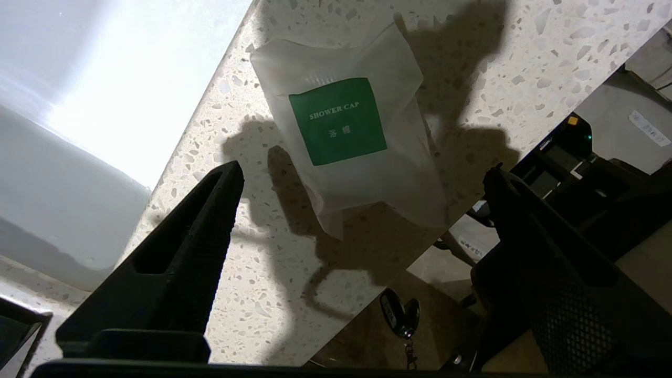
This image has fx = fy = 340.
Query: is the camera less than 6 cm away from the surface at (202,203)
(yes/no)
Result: No.
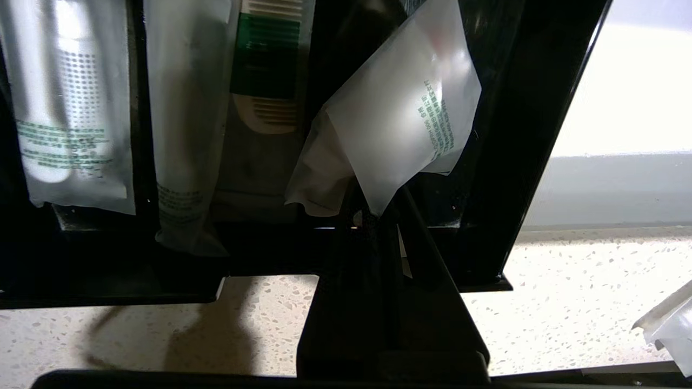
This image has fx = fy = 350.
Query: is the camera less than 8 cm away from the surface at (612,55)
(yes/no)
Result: No.
